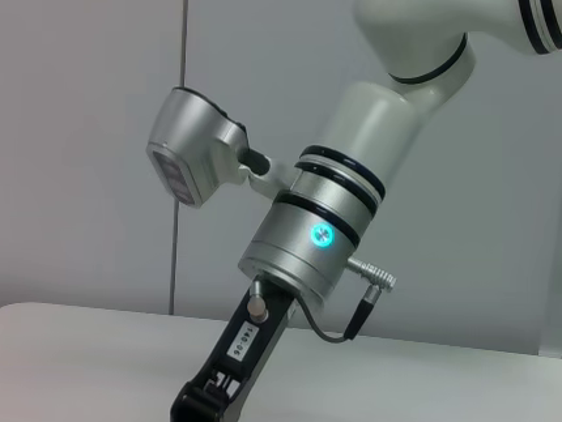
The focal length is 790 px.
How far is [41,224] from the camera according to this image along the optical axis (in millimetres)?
808

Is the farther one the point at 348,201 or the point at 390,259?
the point at 390,259

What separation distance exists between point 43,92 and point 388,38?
1.368 feet

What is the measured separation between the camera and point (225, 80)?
2.480 feet

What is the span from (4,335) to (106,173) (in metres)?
0.181

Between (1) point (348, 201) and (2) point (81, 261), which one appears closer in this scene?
(1) point (348, 201)

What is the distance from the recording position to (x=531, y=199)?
73.1cm

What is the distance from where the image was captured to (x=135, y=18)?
2.482 feet

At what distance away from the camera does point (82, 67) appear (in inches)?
30.41

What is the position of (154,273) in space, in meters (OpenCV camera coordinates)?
(-0.125, 0.063, 0.801)

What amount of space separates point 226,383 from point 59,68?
0.454 m

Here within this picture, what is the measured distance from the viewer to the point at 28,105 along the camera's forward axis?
0.787 meters

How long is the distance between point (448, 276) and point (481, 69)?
0.196 metres

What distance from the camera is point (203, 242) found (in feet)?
2.585

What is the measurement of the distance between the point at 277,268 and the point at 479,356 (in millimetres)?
360

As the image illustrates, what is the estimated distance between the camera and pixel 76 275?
0.813 meters

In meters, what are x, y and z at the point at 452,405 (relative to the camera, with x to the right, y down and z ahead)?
(0.133, 0.151, 0.609)

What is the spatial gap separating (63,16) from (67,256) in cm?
23.3

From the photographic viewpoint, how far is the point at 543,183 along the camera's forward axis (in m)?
0.727

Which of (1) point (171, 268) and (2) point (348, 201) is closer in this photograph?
(2) point (348, 201)

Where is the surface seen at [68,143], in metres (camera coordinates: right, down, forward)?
(-0.205, -0.066, 0.788)
